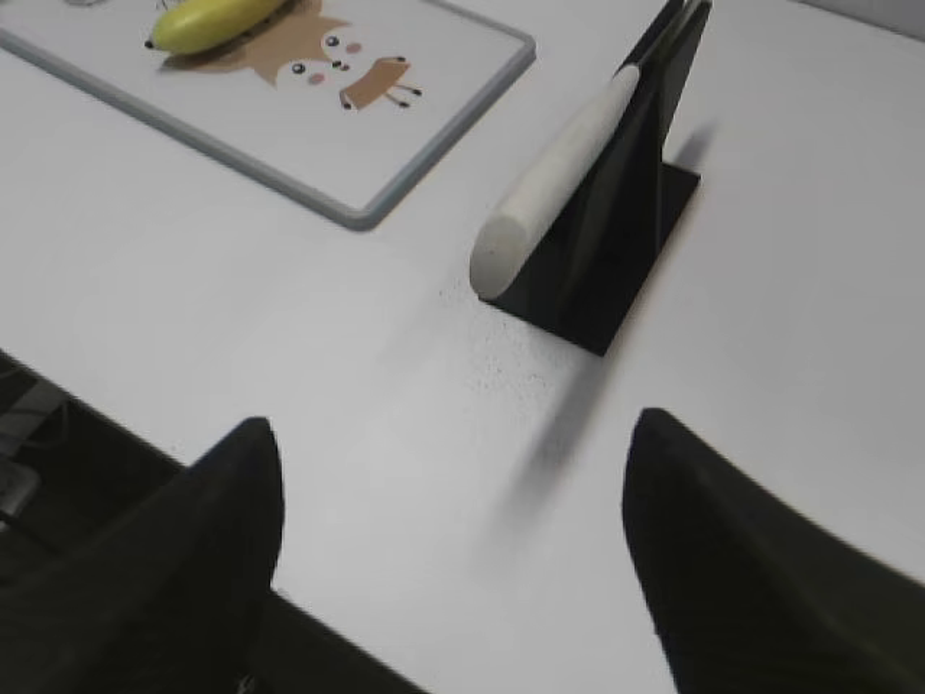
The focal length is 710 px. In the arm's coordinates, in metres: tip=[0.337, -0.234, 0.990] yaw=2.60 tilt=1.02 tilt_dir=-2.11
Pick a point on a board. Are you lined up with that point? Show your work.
Board: at (333, 104)
Spot straight below the gripper: (459, 667)
Offset right in the image ≈ -0.078 m
Offset up in the image ≈ 0.347 m
Image right, in the arm's axes = (cos(yaw), sin(yaw)) = (cos(2.60), sin(2.60)) = (-0.857, 0.516)
Image up, in the arm's axes = (-sin(yaw), cos(yaw)) = (-0.516, -0.857)
Move = offset right · image right + offset up · image up = -0.078 · (-0.857, 0.516) + 0.347 · (-0.516, -0.857) = (-0.112, -0.338) m
Goal = tip + move = (0.337, -0.234) + (-0.112, -0.338) = (0.225, -0.572) m
Length of the move = √((-0.112)² + (-0.338)²) = 0.356 m
Lined up (within 0.02 m)? 0.356 ≥ 0.02, so no
